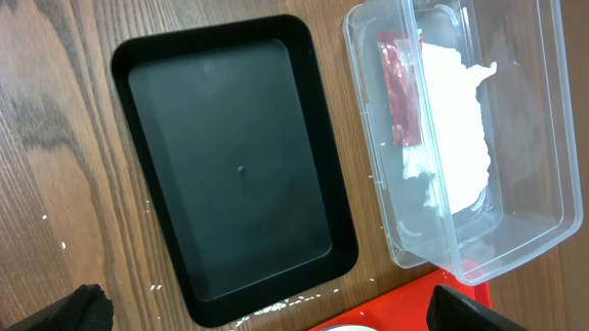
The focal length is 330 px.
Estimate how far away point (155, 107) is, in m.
0.324
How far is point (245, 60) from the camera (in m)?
0.348
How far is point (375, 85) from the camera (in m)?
0.389
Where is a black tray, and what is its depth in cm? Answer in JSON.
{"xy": [218, 85], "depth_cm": 34.1}
